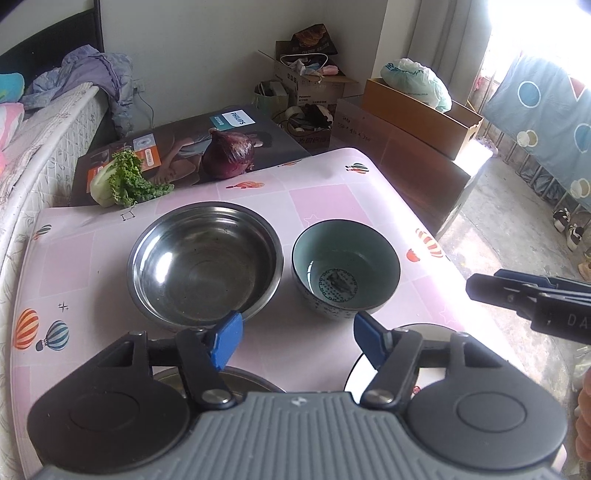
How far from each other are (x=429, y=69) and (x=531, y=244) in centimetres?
114.8

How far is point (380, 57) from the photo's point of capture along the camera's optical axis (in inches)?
42.07

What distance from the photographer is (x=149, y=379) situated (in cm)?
6.1

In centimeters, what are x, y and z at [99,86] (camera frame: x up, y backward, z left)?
(73.7, -82.2, 88.5)

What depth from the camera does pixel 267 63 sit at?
1.43 meters

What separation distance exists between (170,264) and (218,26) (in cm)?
157.7

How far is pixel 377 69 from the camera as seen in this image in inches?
44.43

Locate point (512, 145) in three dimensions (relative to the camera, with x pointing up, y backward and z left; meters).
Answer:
(0.879, -1.629, -1.765)

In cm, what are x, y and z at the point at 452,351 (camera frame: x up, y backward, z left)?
(-3.3, -7.6, -5.1)

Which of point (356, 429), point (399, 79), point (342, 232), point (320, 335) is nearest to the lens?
point (356, 429)

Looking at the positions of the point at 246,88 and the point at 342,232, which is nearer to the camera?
the point at 342,232

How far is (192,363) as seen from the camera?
73 millimetres

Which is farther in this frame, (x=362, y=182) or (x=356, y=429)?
(x=362, y=182)

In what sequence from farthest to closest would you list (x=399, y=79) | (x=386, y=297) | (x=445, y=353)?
(x=399, y=79), (x=386, y=297), (x=445, y=353)

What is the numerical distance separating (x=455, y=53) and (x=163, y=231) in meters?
1.42

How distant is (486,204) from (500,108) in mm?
1067

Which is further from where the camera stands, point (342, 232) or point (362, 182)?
point (362, 182)

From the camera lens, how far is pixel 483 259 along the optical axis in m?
1.05

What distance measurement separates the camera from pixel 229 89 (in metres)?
1.48

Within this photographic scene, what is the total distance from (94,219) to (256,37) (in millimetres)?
1518

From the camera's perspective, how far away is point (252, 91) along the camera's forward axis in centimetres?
154.3

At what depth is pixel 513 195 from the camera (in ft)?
4.76

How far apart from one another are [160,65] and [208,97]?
38.8cm
